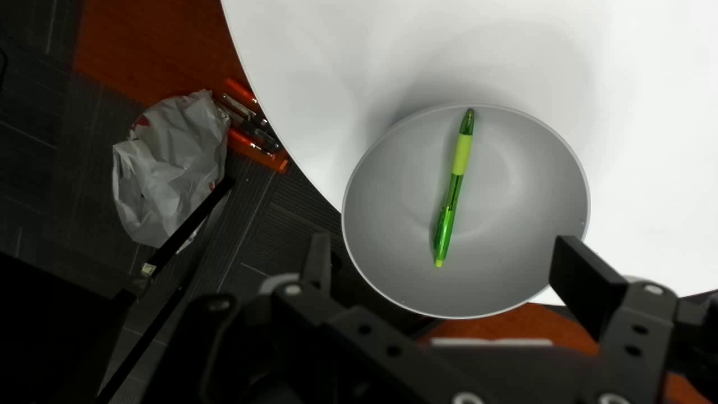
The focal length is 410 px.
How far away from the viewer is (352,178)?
27.5 cm

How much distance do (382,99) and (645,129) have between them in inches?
8.10

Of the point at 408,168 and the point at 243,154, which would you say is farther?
the point at 243,154

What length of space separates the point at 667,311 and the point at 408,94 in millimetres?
247

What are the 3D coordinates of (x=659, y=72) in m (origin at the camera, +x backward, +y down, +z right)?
(-0.301, -0.095, 0.217)

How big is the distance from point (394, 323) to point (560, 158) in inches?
50.29

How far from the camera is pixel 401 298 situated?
0.33m

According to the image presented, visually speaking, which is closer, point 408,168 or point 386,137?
point 386,137

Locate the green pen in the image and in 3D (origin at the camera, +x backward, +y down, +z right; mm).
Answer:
(454, 191), at (-319, -10, 72)

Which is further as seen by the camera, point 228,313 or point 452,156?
point 452,156

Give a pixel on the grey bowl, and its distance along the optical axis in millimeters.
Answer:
(516, 269), 343 millimeters

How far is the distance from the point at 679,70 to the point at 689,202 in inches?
4.52

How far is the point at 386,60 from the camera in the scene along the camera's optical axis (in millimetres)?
309

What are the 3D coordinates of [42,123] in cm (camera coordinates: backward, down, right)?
(-115.3, -22.3, -89.3)

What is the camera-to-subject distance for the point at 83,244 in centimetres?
133.4

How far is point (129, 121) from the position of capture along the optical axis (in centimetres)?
112.8

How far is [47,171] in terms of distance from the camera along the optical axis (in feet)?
4.01

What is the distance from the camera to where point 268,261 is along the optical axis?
4.385 ft

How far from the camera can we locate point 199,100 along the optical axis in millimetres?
1024
